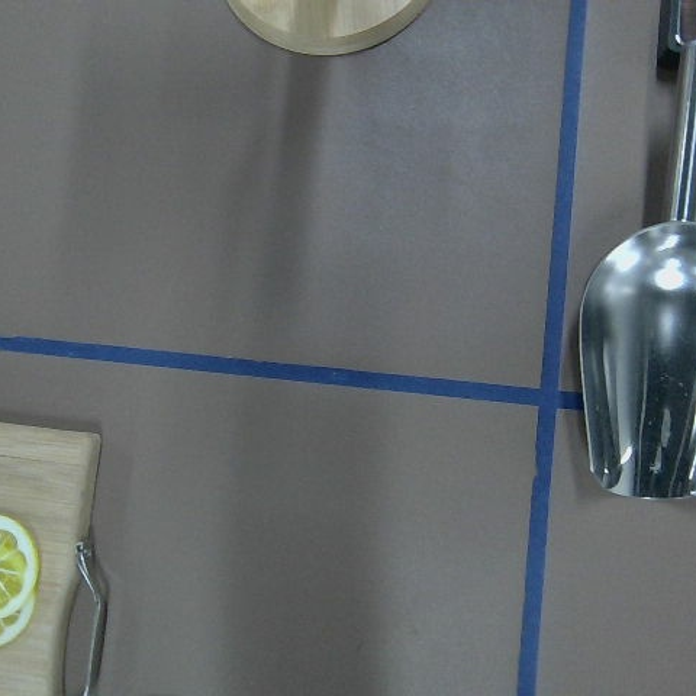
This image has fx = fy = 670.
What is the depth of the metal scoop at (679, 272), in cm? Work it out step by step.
Real span ≈ 22.2 cm
Edge pixels: (679, 84), (679, 496)
Span in the image = 496 − 84 = 412 px
Distance = focal length × real span ÷ span in the image = 670 × 22.2 ÷ 412 = 36.1 cm
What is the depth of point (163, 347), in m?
0.413
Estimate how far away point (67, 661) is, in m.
0.395
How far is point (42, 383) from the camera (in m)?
0.418
